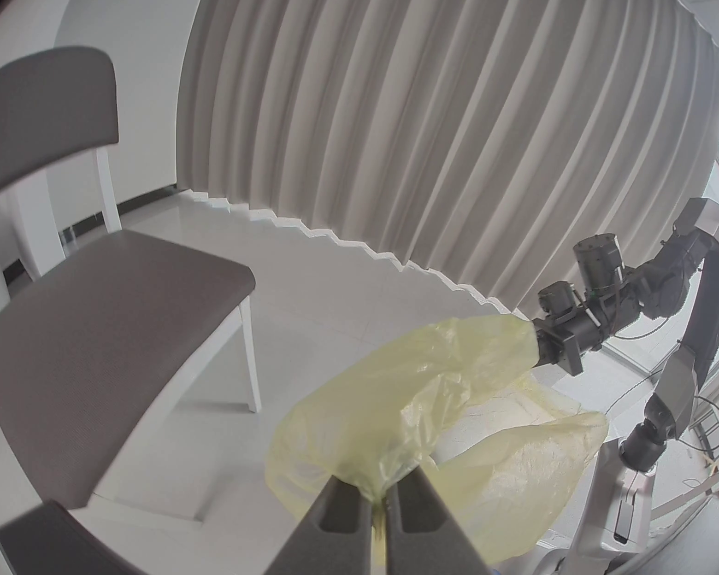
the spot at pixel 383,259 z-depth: 1478 millimetres
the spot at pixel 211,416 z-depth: 527 millimetres
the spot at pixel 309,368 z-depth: 741 millimetres
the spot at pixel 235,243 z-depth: 1233 millimetres
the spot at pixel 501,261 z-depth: 1276 millimetres
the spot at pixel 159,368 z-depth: 194 millimetres
